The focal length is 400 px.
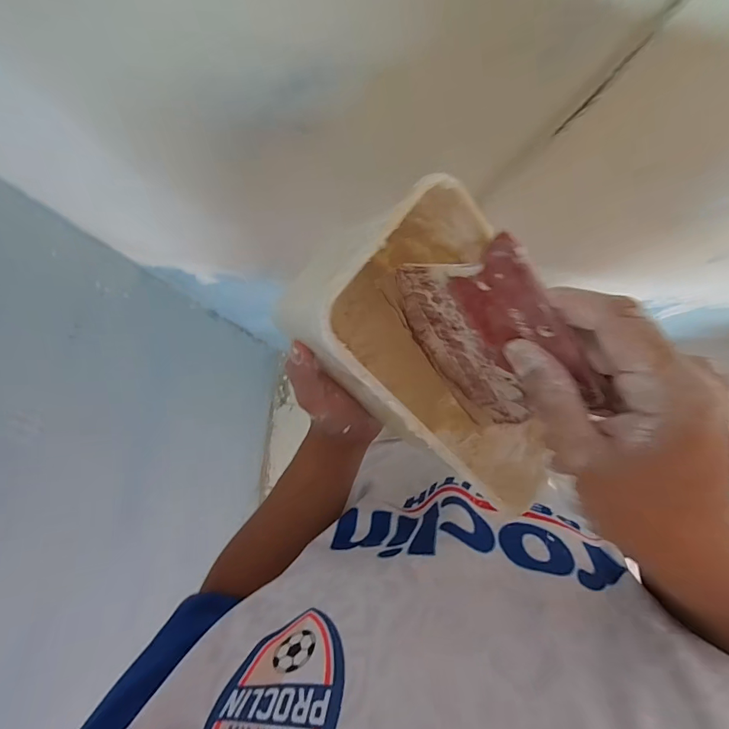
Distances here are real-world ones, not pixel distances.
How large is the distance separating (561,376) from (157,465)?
0.603 m

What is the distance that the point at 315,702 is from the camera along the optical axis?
17.6 centimetres

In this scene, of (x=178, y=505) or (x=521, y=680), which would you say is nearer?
(x=521, y=680)

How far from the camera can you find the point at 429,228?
0.793ft

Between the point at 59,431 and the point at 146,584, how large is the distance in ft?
0.865

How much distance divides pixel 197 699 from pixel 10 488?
0.334 meters

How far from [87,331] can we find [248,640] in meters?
0.492

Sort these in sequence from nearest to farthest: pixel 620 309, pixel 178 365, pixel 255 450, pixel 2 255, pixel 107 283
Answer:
1. pixel 620 309
2. pixel 2 255
3. pixel 107 283
4. pixel 178 365
5. pixel 255 450

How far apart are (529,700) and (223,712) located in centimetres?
13.5

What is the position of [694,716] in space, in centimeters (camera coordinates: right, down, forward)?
(13.5, 14.4, 16.5)

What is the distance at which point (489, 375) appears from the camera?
243 mm

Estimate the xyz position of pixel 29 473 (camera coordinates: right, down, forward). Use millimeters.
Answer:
(-346, 112, 418)

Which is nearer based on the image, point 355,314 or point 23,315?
point 355,314

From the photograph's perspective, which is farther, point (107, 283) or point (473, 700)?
point (107, 283)

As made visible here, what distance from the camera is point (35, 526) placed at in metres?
0.420

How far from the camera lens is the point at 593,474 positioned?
0.583 ft

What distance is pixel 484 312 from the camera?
21.1 cm

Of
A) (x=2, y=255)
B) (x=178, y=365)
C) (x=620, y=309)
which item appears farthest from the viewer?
(x=178, y=365)

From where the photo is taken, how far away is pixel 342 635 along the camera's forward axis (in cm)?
20.1

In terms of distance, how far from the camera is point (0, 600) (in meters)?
0.391

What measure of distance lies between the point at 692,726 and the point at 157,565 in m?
0.632

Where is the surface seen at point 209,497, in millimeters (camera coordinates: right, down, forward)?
(-266, 229, 693)

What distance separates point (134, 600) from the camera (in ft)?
1.840
